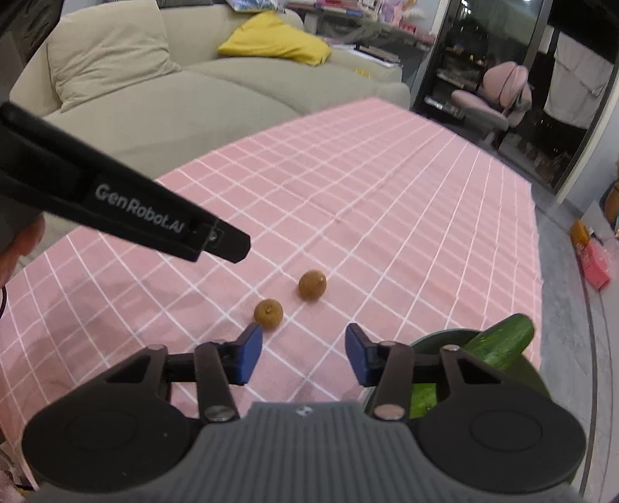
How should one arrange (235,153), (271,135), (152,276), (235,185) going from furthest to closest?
(271,135) → (235,153) → (235,185) → (152,276)

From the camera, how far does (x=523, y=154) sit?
103.92 inches

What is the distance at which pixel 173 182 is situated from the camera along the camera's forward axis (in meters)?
0.369

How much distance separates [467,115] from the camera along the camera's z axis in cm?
163.4

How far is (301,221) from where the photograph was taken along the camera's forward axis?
1.164 feet

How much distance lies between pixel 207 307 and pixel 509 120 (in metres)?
2.254

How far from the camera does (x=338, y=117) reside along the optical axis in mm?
634

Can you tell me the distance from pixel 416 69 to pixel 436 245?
8.258 ft

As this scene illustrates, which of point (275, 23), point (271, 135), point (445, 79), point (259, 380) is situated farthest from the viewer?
point (445, 79)

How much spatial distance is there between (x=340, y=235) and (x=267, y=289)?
0.122 meters

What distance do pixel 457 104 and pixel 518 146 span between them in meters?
1.970

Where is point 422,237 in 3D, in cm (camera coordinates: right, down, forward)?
(16.3, -3.5, 38.2)

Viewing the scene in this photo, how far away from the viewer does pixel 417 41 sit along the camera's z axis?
1632mm

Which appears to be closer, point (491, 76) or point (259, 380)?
point (259, 380)

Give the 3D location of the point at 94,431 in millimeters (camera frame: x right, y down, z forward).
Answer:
(-43, 35, 40)

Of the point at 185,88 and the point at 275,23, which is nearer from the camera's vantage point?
the point at 185,88

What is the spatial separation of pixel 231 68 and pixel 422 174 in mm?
744

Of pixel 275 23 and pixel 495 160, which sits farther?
pixel 275 23

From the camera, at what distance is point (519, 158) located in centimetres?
242.8

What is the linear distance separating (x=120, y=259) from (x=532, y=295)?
1.858 feet

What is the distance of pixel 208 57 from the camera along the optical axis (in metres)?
0.933

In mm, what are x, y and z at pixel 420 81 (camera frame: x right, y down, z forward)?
(1029, -1629, 2099)

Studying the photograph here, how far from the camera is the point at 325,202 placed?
1.282 feet
